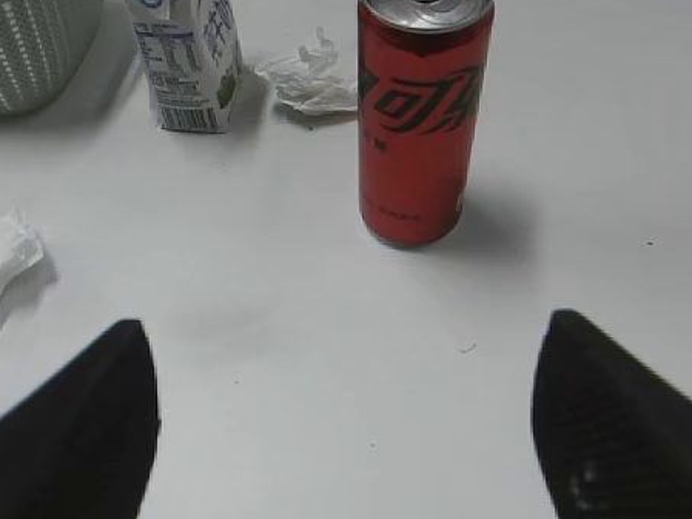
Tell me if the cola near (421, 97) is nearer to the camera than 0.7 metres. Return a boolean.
true

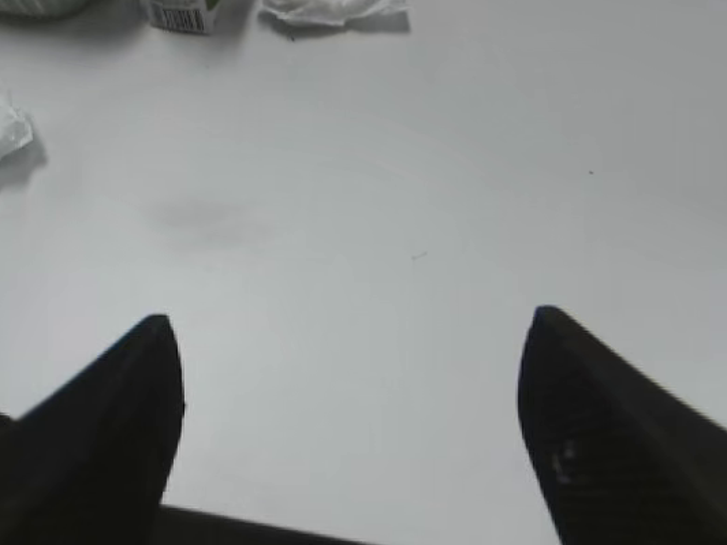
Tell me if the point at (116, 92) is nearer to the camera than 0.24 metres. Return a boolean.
false

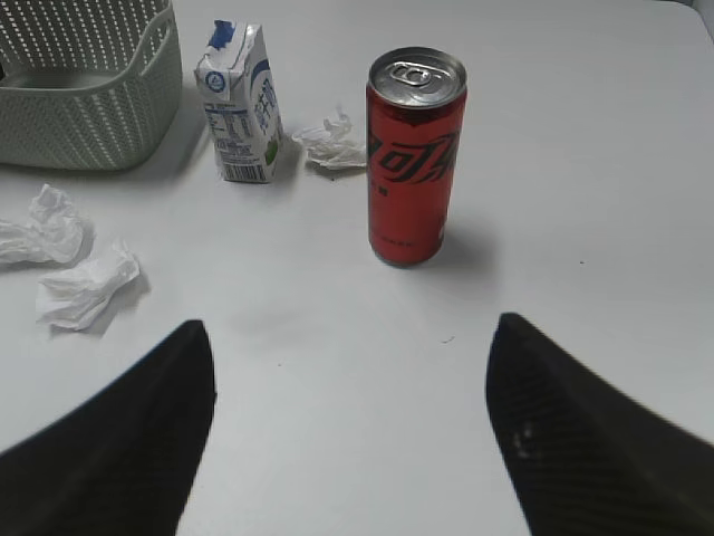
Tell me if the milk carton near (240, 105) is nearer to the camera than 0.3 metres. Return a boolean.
false

